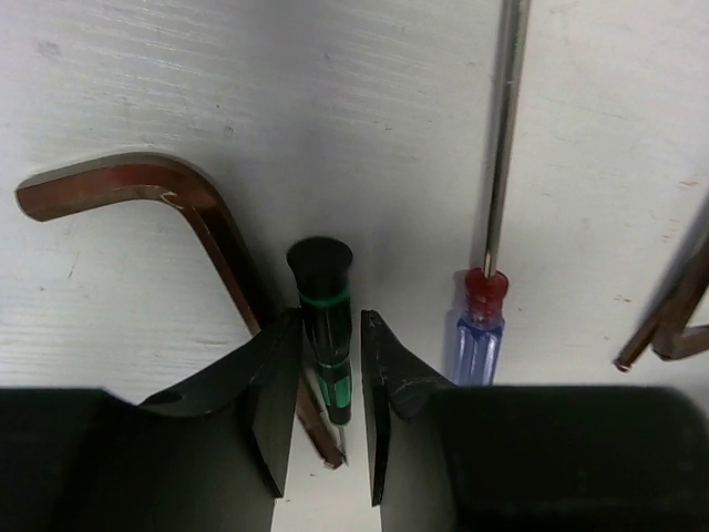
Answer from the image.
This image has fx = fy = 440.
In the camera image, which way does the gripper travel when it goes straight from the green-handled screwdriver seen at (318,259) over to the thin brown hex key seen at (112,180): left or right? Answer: Left.
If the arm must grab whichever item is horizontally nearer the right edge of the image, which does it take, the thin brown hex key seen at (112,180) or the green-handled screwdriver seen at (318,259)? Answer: The green-handled screwdriver.
